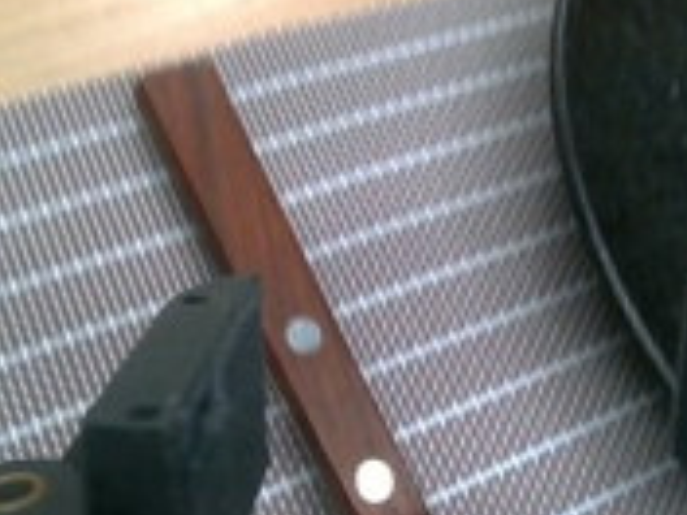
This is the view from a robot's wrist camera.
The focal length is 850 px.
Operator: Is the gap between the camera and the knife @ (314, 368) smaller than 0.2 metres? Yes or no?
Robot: yes
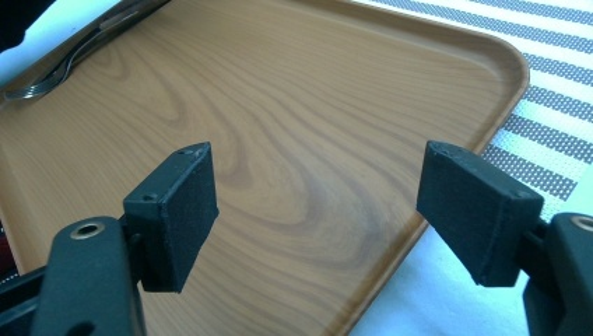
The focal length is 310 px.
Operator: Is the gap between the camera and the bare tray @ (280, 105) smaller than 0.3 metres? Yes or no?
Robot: yes
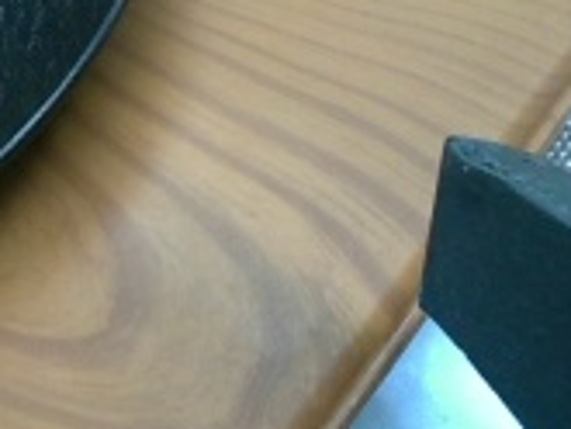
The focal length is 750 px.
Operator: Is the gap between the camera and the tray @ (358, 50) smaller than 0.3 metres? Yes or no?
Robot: yes
